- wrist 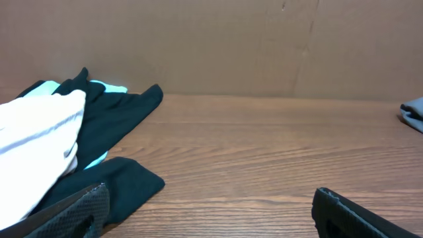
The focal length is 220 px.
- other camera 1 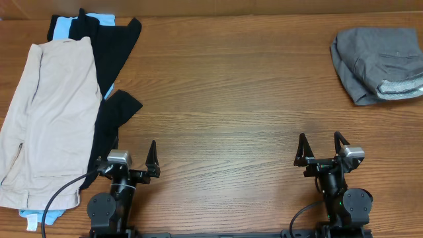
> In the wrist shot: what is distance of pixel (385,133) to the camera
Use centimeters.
52.9
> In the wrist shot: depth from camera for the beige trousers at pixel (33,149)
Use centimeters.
28.7
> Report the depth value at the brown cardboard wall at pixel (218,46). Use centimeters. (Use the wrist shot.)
57.5
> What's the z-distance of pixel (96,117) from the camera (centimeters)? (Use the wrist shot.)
43.5
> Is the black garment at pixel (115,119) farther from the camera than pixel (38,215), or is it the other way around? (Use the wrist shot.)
black garment at pixel (115,119)
